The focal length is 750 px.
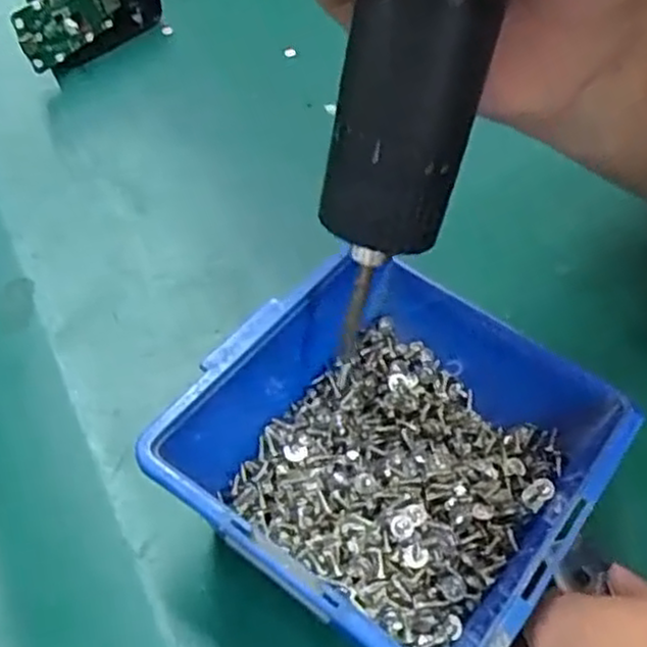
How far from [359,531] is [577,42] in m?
0.16

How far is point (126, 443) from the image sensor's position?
280mm

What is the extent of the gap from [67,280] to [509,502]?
0.20 metres

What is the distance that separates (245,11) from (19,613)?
37.5cm

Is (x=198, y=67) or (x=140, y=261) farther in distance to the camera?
(x=198, y=67)

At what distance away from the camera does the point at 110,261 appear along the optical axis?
0.33m

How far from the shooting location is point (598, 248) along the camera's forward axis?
343mm

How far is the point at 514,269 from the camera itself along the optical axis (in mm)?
331

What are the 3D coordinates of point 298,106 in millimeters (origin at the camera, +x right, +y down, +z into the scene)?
(-13, -116, 399)

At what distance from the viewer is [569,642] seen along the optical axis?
7.52 inches

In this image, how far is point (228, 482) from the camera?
25.4 centimetres

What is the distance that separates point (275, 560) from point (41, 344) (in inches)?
6.14

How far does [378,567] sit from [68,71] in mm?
313

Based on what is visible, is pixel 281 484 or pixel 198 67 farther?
pixel 198 67

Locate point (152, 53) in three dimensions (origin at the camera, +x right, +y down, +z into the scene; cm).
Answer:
(-9.7, -15.3, 42.7)

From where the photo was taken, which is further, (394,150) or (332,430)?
(332,430)

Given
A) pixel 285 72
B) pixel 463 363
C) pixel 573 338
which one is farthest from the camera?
pixel 285 72

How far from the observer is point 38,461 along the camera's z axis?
270 mm

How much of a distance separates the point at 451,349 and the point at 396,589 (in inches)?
3.53

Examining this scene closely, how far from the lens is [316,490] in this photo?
254 millimetres

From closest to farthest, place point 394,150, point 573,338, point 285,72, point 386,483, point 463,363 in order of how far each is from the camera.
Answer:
point 394,150, point 386,483, point 463,363, point 573,338, point 285,72

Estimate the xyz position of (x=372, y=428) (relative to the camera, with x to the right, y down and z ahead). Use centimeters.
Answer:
(1.8, 3.7, 26.8)

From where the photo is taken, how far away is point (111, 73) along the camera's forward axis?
0.41 metres
